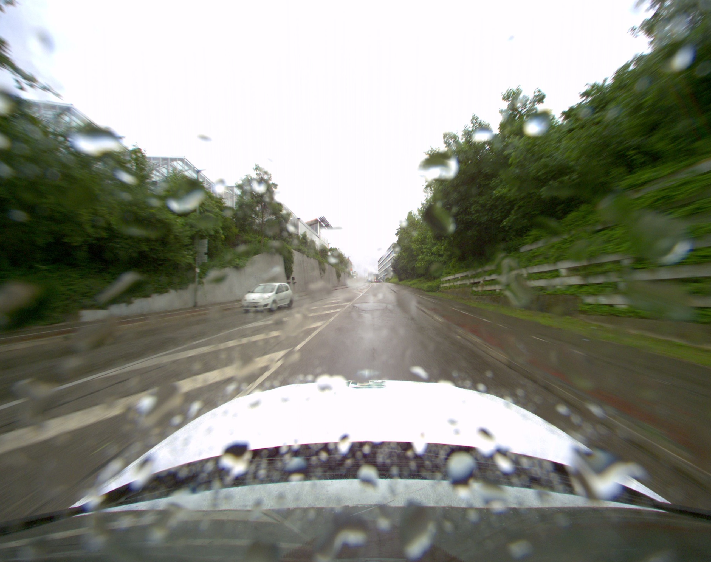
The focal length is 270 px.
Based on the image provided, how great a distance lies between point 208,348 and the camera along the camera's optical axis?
5970mm

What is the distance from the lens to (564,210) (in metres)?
10.8

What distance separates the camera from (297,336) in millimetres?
7195

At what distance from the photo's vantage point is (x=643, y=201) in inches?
263

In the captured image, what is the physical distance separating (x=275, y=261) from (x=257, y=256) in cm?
369

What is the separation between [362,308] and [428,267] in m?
18.9

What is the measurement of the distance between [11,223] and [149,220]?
390 centimetres

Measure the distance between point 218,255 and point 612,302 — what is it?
71.3 ft

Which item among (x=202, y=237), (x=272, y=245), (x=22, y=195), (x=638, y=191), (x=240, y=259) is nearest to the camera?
(x=638, y=191)

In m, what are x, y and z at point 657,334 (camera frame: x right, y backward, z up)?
(6.44, -5.78, -1.17)

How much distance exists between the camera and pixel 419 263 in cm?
3235

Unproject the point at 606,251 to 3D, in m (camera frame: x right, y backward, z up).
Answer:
(7.00, -7.58, 0.78)

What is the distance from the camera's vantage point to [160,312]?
13.0 meters

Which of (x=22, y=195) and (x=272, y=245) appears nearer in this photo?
(x=22, y=195)

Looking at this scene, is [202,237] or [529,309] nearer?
[529,309]

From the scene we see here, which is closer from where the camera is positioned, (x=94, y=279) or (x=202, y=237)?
(x=94, y=279)

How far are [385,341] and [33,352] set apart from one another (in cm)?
805

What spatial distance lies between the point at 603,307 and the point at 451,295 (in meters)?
13.2

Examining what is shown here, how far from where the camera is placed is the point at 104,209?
34.6 ft

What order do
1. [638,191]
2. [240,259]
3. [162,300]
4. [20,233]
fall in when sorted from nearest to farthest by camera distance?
1. [638,191]
2. [20,233]
3. [162,300]
4. [240,259]

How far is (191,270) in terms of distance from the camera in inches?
631

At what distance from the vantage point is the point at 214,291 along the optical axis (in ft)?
58.6

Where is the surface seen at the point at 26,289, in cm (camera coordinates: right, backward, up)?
(-1144, -911, -34)
